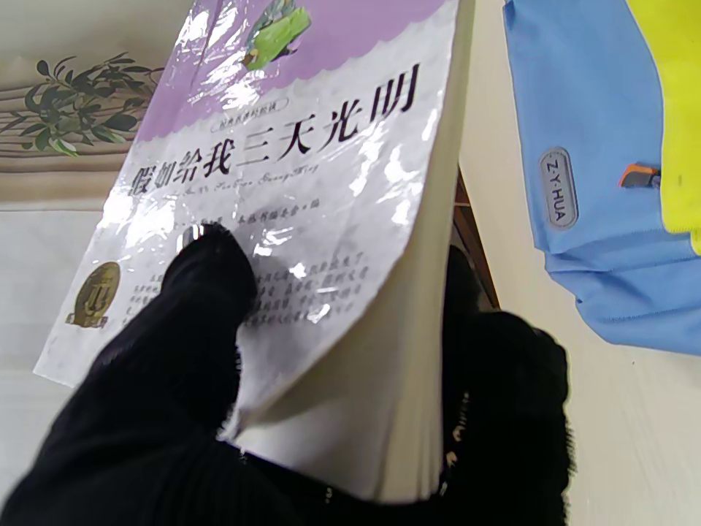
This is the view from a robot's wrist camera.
**The spot at (628, 454) to the cover at (289, 183), how far?
[A] 402 mm [B] 265 mm**
A

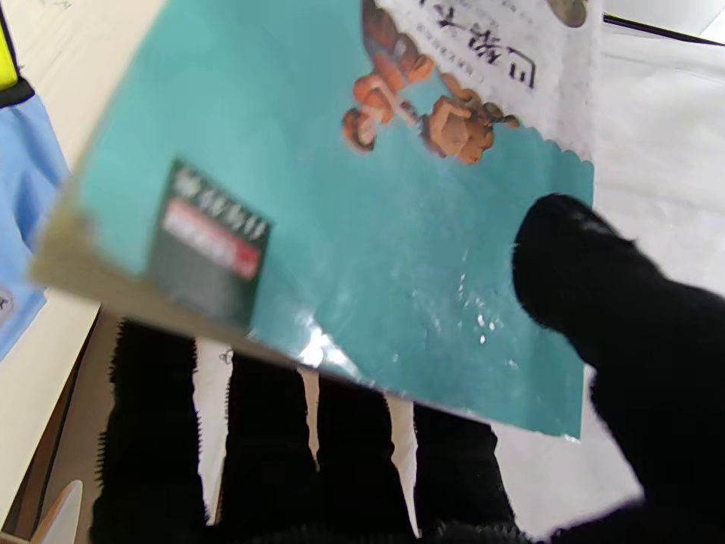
**The spot at (44, 385) to the spot at (17, 518), how far?
[A] 96 mm [B] 171 mm**
B

